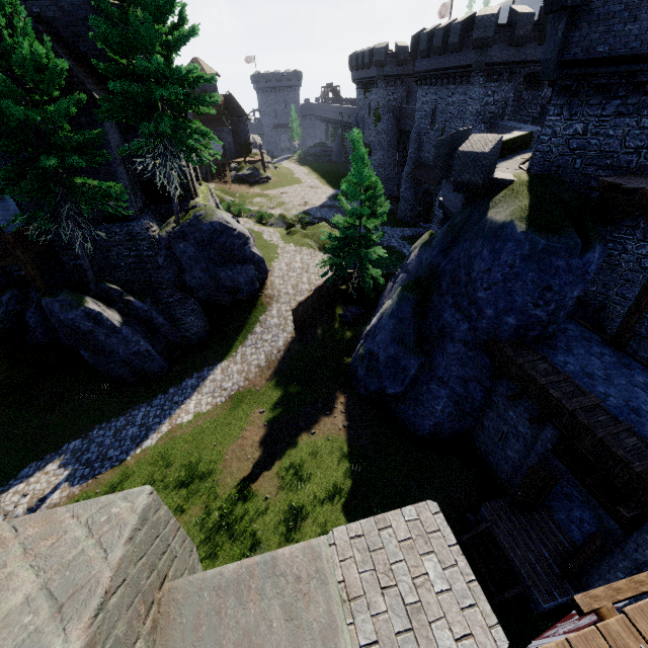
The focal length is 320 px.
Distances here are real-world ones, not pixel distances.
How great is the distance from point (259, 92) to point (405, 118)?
55.2 meters

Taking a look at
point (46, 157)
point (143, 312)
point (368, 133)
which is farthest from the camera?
point (368, 133)

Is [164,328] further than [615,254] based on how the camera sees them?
Yes

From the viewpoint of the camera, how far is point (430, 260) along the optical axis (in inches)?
621

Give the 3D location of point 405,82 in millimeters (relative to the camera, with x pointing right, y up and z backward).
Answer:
(10456, 30977, -41562)

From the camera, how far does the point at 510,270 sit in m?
11.8

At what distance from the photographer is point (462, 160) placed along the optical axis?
14.1m

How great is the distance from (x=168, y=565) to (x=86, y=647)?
43.6 inches

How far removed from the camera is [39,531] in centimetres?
228

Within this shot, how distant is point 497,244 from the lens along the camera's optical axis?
12336 mm

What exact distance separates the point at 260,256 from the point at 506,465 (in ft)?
59.8

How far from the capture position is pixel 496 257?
1226cm

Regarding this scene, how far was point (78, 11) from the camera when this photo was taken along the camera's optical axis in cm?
1617

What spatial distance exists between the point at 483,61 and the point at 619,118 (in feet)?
61.2

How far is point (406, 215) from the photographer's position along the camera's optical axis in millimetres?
38750

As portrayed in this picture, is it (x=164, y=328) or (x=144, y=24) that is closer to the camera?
(x=144, y=24)

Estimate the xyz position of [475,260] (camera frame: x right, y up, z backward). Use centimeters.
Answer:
(617, 258, -1321)

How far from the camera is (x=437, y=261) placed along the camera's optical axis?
50.2 ft

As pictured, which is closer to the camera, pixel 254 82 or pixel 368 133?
pixel 368 133

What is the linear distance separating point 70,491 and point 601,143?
25.5 m

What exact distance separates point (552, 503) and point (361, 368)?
954 centimetres

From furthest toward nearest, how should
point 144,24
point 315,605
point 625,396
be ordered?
point 144,24 > point 625,396 > point 315,605

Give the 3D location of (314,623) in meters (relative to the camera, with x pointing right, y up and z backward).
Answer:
(-0.07, -2.07, -2.24)
